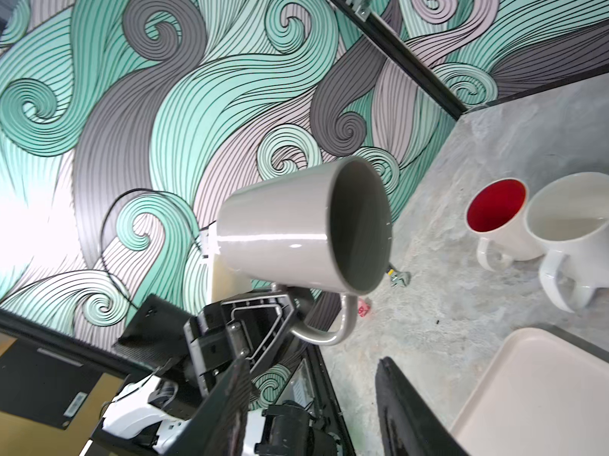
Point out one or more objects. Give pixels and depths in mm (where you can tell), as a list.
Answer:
- red-lined mug [497, 213]: 386 mm
- white mug [583, 225]

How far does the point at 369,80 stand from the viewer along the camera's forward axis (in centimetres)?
67.2

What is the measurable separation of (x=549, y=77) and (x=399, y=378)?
68.2cm

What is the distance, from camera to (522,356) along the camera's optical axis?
0.303 meters

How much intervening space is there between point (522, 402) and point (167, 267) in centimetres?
71.5

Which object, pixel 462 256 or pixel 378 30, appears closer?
pixel 462 256

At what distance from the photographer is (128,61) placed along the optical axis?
0.574 m

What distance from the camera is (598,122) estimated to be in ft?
1.182

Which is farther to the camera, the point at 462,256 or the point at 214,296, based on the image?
the point at 462,256

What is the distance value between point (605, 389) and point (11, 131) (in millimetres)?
1019

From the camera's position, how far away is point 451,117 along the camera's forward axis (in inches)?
28.58

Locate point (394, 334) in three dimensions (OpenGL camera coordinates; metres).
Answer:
(0.176, -0.193, -0.499)

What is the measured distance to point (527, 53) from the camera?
0.475 meters

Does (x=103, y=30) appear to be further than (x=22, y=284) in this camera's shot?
No

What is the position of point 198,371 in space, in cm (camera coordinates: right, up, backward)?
(-8.8, -11.3, -22.0)

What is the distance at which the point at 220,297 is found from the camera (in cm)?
25.8

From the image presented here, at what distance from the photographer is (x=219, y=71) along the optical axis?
608 mm

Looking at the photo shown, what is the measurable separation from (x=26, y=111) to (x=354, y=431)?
0.898 m
